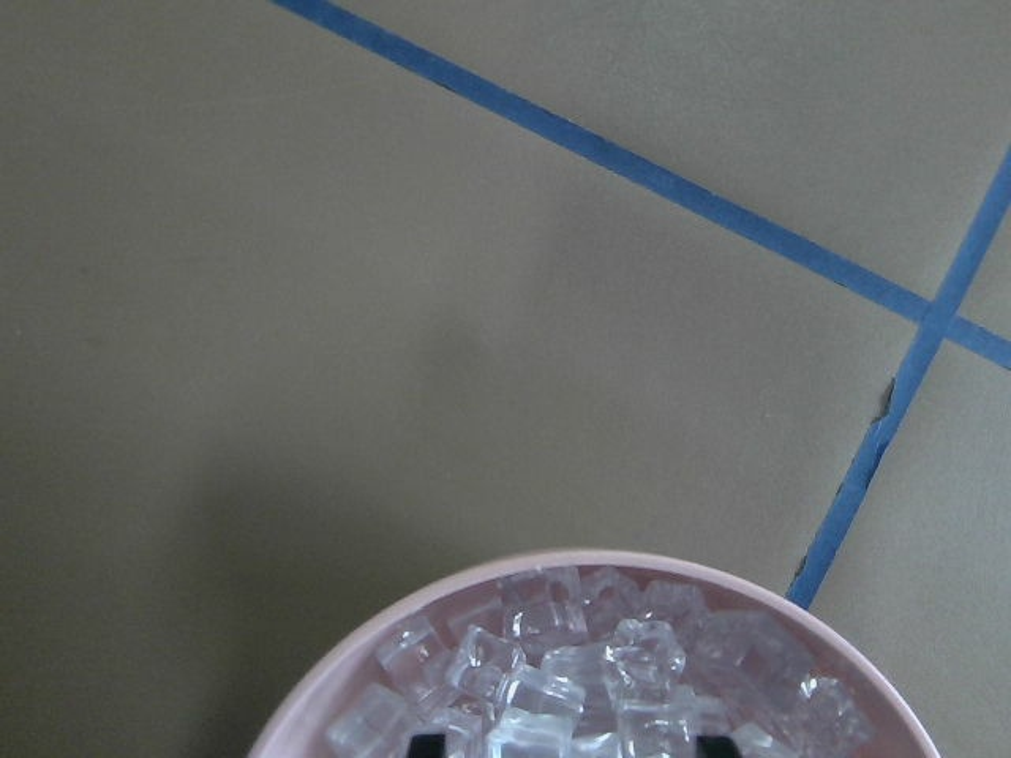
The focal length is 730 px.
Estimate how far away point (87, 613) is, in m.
0.286
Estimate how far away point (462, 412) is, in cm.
28.7
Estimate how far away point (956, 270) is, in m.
0.288
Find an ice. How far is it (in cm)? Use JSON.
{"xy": [485, 656], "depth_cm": 22.7}
